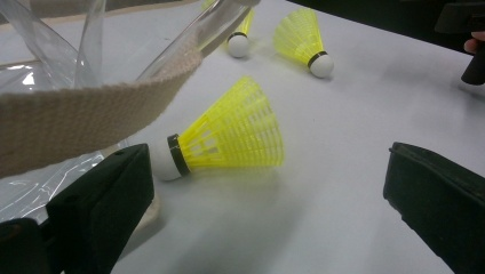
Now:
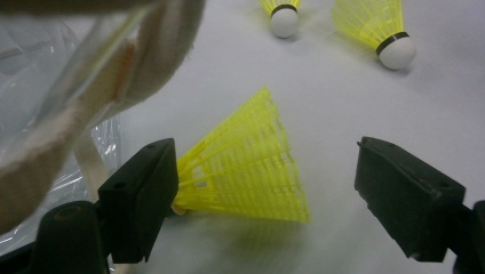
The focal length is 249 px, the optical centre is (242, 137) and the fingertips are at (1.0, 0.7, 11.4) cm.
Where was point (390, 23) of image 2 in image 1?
[314, 45]
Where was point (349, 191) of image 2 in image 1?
[306, 151]
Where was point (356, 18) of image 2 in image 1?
[291, 42]
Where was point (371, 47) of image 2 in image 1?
[303, 63]
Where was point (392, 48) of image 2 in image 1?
[318, 62]
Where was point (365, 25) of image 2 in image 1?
[298, 47]
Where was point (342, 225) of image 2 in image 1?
[305, 171]
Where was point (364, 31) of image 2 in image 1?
[297, 51]
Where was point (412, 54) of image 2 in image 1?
[331, 66]
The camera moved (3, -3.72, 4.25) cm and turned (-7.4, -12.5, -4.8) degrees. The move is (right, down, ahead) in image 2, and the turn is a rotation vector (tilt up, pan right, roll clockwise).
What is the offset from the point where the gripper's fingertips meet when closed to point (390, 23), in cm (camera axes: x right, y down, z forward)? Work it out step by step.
Match in image 1: (314, 45)
Lens distortion: small
With the camera's turn undone = (314, 45) rotated by (7.4, 12.5, 4.8) degrees = (395, 5)
Parallax in y = 5 - 23 = -18 px
Pixels from centre = 5 - 137 = -132 px
Depth = (focal length * move down - pixels from centre * move ahead) / parallax = (249 * (-3.72) - (-132) * 4.25) / (-18) = (-926.28 - (-561)) / (-18) = -365.28 / (-18) = 20.3 cm
Right of the camera: about 12.2 cm
Down from the camera: about -9.4 cm
From the fingertips = (right, down, depth) - fingertips = (12.2, -9.4, 20.3) - (1.0, 0.7, 11.4) = (11.2, -10.1, 8.9) cm
Between the fingers? no
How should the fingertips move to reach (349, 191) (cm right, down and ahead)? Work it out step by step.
Match in image 1: (306, 151)
Lens distortion: small
With the camera's turn undone = (306, 151) rotated by (7.4, 12.5, 4.8) degrees = (368, 127)
Parallax in y = 127 - 191 = -64 px
Pixels from centre = 127 - 137 = -10 px
Depth = (focal length * move down - pixels from centre * move ahead) / parallax = (249 * (-3.72) - (-10) * 4.25) / (-64) = (-926.28 - (-42.5)) / (-64) = -883.78 / (-64) = 13.8 cm
Right of the camera = (x - centre x) * depth / focal length = (349 - 242) * 13.8 / 249 = 5.9 cm
Down from the camera = (y - centre y) * depth / focal length = (191 - 137) * 13.8 / 249 = 3.0 cm
From the fingertips = (right, down, depth) - fingertips = (5.9, 3.0, 13.8) - (1.0, 0.7, 11.4) = (4.9, 2.3, 2.4) cm
Between the fingers? no
